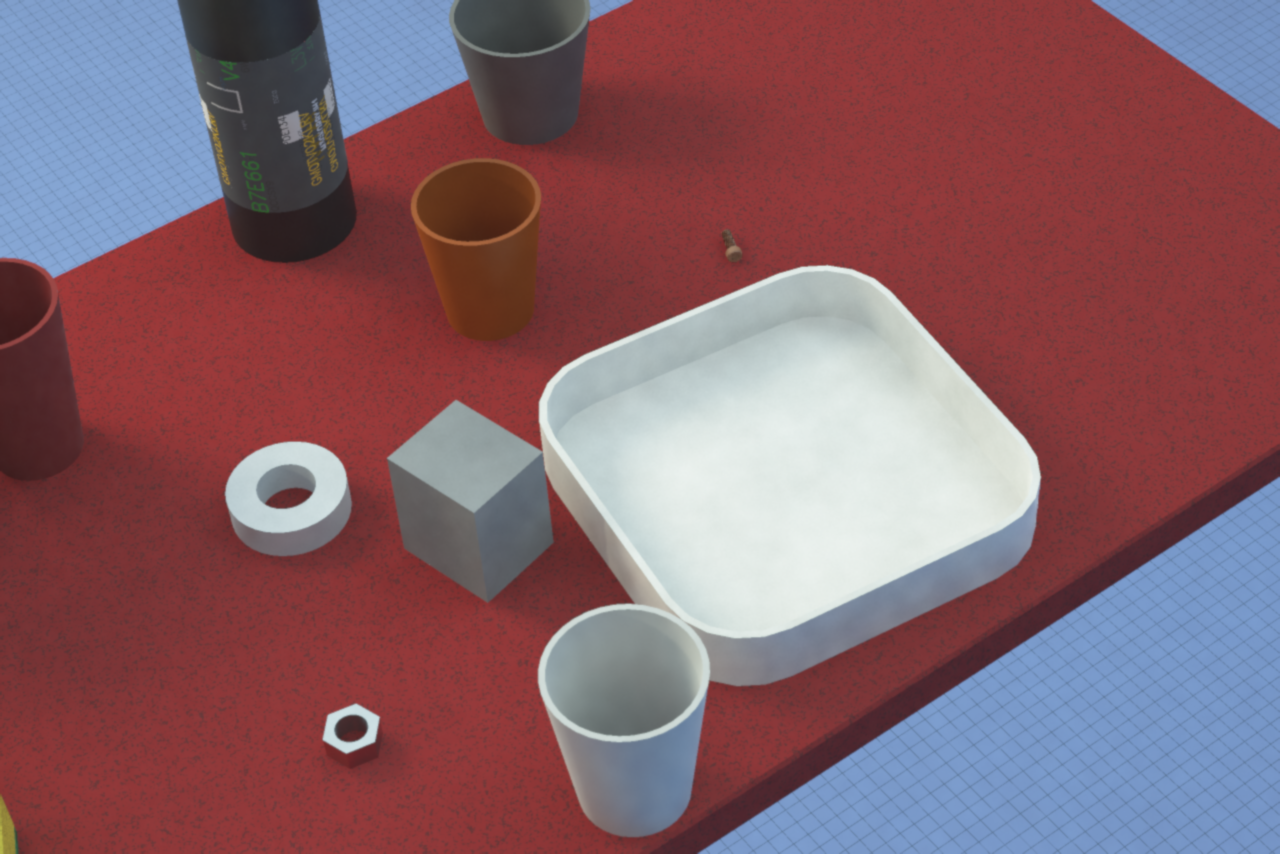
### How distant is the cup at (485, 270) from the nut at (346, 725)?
about 0.28 meters

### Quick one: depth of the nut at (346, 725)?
about 1.19 meters

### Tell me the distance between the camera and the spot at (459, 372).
about 1.36 meters

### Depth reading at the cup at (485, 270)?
about 1.32 meters

